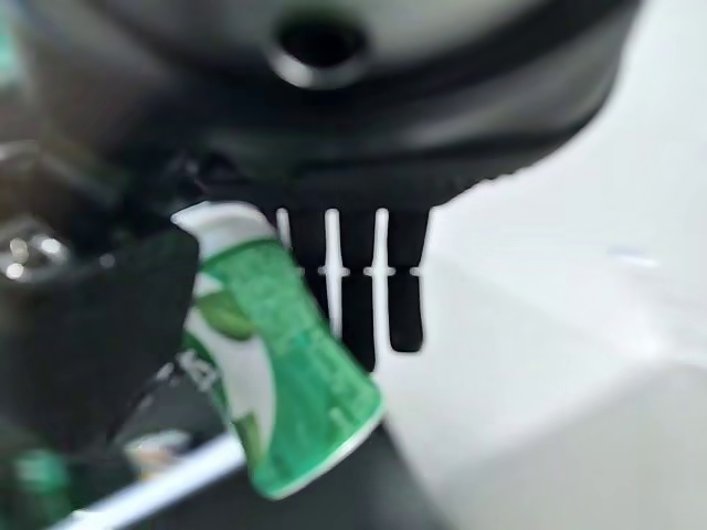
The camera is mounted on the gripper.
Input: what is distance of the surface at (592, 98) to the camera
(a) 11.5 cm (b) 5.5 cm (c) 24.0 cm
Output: (b)
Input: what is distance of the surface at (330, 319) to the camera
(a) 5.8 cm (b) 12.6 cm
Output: (b)
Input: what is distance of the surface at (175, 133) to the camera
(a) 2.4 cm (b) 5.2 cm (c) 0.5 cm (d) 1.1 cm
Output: (b)
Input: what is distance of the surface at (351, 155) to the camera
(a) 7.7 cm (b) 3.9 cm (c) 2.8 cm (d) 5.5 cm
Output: (d)
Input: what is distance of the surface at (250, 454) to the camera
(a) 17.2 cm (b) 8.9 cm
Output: (b)
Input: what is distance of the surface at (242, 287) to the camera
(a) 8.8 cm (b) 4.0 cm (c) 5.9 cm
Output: (a)
